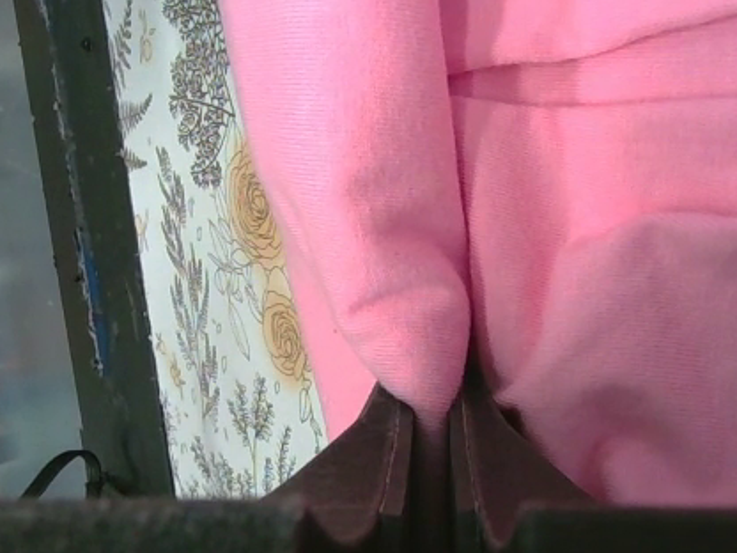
closest to lens, the pink cloth near (675, 178) or point (282, 275): The pink cloth near (675, 178)
sensor-to-point (583, 399) distance: 12 centimetres
camera range to point (179, 31): 24 centimetres
depth to point (590, 22): 11 centimetres
the pink cloth near (675, 178) / point (108, 490) distance: 37 centimetres
true distance point (130, 358) to point (282, 275): 16 centimetres
range point (140, 458) to point (179, 31): 21 centimetres
